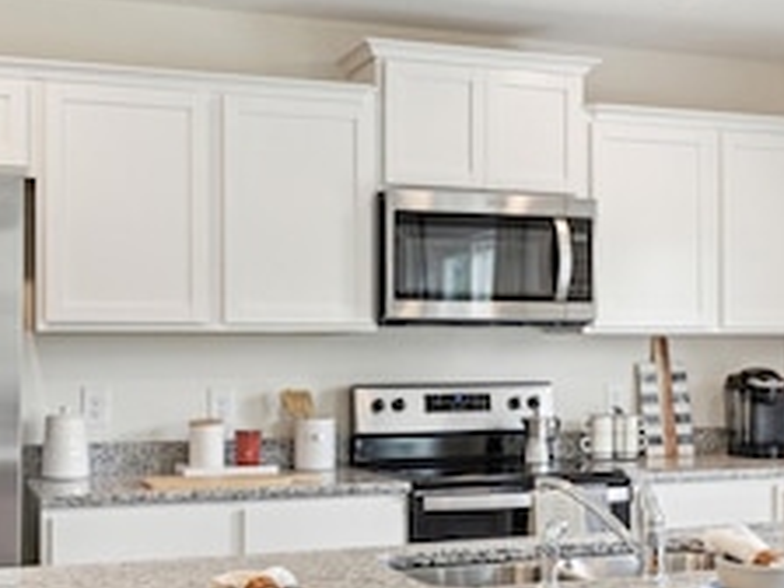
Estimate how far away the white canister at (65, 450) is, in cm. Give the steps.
Edge pixels: (65, 409), (65, 482)
True size ~ 22.3 cm
Size in pixels = 482 - 409 = 73 px
Focal length ~ 1250 px
Distance from the camera = focal length * true size / size in pixels = 1250 * 22.3 / 73 = 381.8 cm
